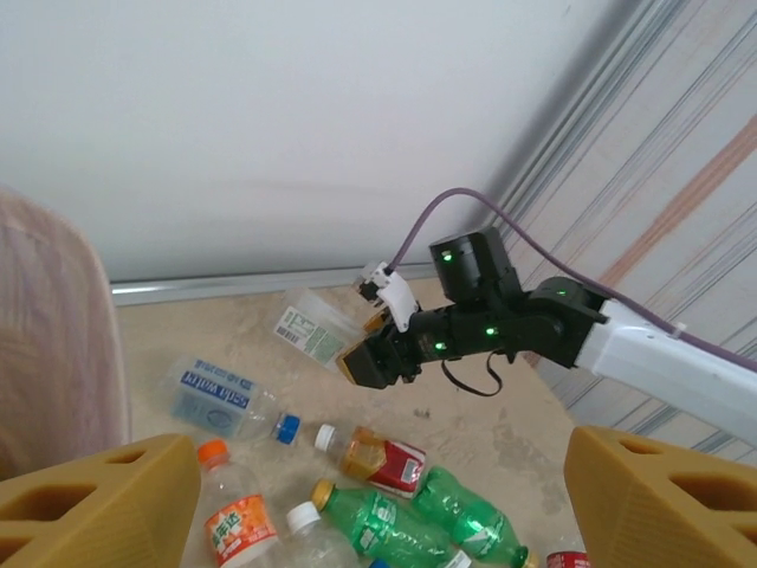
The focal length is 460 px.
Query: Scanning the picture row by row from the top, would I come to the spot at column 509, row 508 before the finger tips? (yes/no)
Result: No
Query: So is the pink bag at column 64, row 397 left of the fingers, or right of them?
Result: left
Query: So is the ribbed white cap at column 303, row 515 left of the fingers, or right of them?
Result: left
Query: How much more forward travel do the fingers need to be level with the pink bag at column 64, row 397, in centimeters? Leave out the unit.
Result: 16.4
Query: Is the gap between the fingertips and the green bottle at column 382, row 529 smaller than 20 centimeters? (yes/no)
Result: No
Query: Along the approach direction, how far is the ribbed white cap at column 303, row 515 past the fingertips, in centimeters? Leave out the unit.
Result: 23.9
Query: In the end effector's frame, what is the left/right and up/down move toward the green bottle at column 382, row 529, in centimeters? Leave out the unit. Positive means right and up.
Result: [0.7, -36.3]
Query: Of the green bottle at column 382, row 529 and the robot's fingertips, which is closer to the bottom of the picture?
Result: The green bottle at column 382, row 529
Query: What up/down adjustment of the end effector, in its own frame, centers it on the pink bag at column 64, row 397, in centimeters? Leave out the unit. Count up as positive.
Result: -12.7
